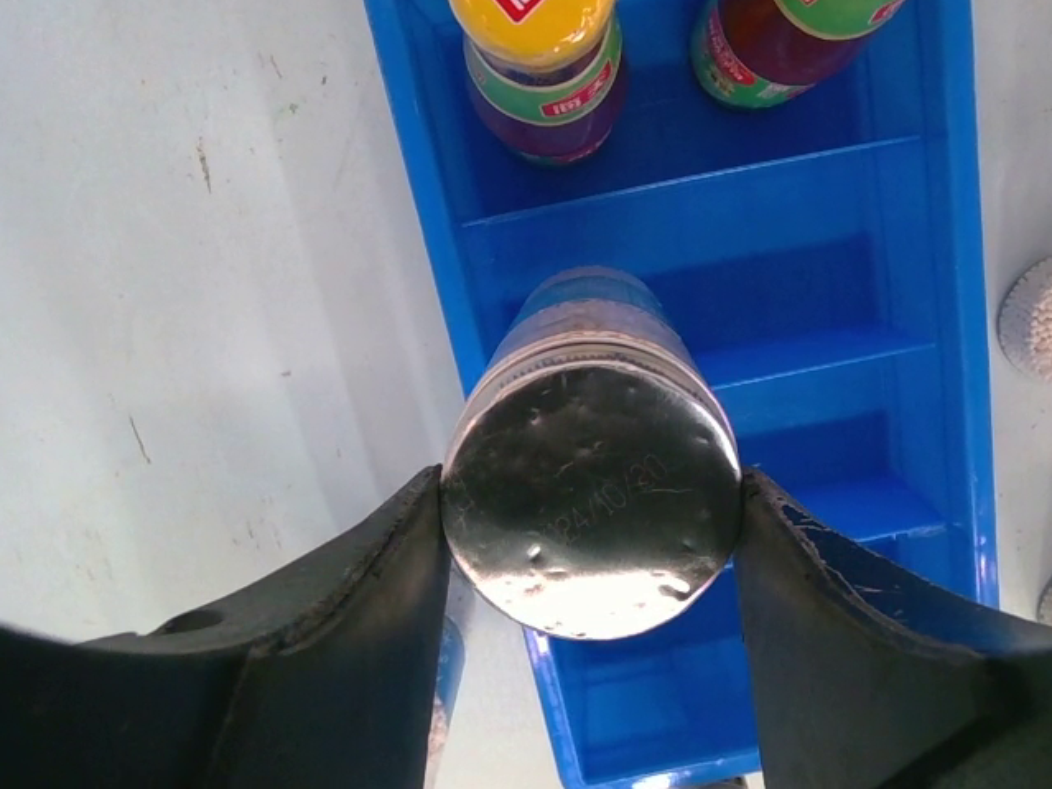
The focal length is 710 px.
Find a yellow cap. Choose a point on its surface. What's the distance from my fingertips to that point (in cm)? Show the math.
Where the fingertips would meet: pixel (595, 480), depth ≈ 14.9 cm
Yellow cap: pixel (534, 32), depth ≈ 13.5 cm
Ahead = object depth - fingertip depth = 13.5 - 14.9 = -1.4 cm
Right of the fingertips ≈ -1.2 cm
Down from the fingertips ≈ -8.7 cm
Distance = sqrt(ahead^2 + right^2 + down^2) = sqrt((-1.4)^2 + (-1.2)^2 + (-8.7)^2) = 8.9 cm
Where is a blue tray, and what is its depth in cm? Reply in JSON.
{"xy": [786, 216], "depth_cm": 32.9}
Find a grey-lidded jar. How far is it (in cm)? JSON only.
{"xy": [591, 463], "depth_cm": 12.7}
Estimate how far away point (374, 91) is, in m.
0.314
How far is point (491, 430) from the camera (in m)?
0.126
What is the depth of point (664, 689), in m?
0.364
